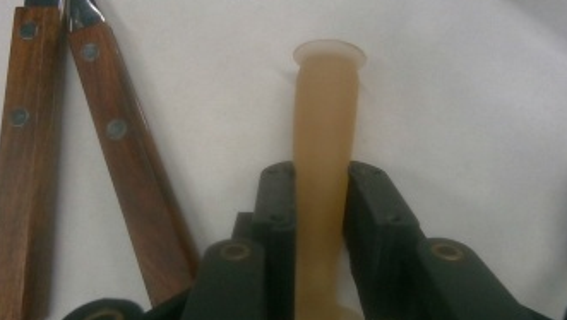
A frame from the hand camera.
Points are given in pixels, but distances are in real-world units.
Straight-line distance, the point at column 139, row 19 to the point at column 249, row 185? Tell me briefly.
Around 6.8 cm.
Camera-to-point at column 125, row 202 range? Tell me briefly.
Depth: 10.6 cm.
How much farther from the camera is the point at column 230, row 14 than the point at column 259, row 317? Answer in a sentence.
My estimate is 7.3 cm.
